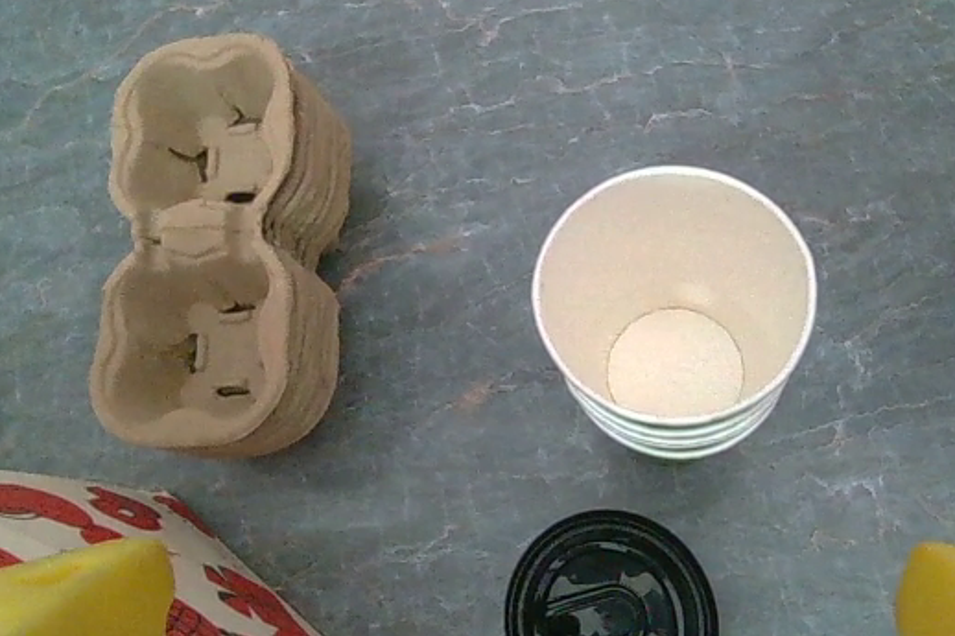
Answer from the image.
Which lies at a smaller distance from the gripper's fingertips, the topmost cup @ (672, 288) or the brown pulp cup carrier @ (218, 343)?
the topmost cup
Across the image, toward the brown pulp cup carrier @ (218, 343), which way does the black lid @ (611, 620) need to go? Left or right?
left
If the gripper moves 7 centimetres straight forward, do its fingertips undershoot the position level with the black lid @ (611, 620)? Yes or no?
yes
